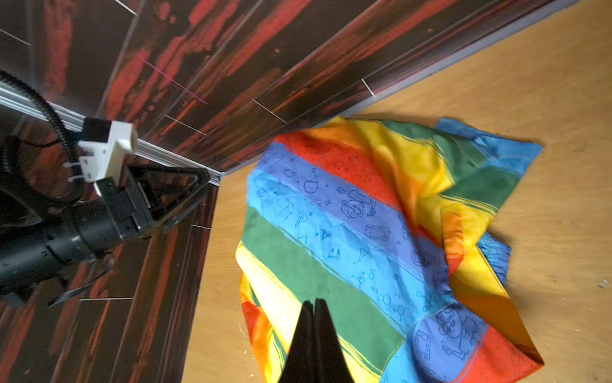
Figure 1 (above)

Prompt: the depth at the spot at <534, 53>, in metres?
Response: 0.305

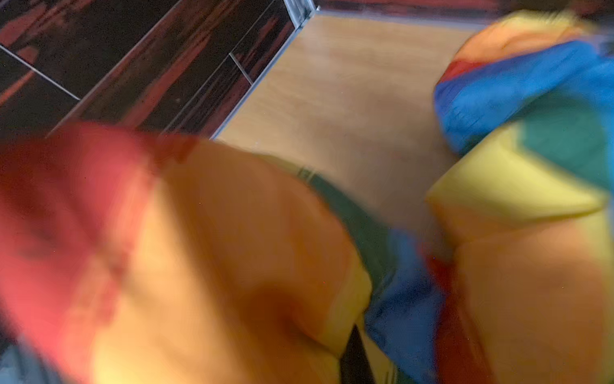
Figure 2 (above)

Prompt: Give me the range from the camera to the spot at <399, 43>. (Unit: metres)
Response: 0.421

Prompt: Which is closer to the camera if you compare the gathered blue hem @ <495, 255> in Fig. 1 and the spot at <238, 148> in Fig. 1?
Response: gathered blue hem @ <495, 255> in Fig. 1

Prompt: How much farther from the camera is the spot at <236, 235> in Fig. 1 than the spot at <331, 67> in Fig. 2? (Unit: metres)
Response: 0.187

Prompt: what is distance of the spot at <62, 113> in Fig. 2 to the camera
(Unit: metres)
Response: 0.426

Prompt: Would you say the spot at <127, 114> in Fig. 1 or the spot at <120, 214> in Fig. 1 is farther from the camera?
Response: spot at <127, 114> in Fig. 1

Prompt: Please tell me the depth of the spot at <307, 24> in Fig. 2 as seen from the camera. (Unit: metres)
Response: 0.555

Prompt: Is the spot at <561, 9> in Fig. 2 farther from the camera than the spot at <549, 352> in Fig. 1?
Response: Yes

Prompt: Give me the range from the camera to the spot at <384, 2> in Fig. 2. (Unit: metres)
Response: 0.477

